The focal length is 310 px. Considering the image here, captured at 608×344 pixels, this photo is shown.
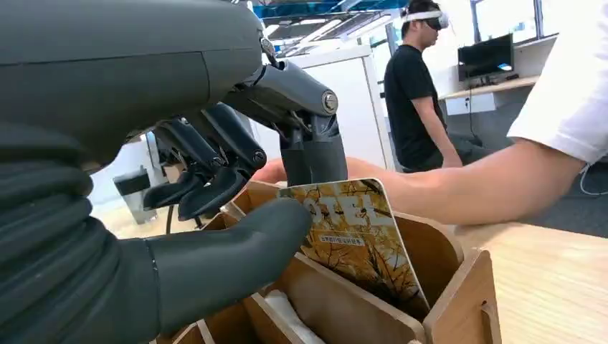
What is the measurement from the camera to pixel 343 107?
437mm

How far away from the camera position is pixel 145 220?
0.915 metres

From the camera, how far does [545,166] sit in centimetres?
32.4

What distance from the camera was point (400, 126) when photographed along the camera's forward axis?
1.616 metres

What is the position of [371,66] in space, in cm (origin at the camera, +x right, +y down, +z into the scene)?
(9.3, -16.1, 45.9)

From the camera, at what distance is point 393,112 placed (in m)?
1.627

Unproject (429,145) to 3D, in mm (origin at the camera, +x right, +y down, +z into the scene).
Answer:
(619, -143, 1572)

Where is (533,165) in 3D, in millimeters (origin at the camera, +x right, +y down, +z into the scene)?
(240, -9, 326)

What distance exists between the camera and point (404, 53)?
1562 millimetres

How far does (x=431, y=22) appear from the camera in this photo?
1.573m

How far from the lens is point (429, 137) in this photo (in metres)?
1.569

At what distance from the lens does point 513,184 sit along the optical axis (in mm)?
326
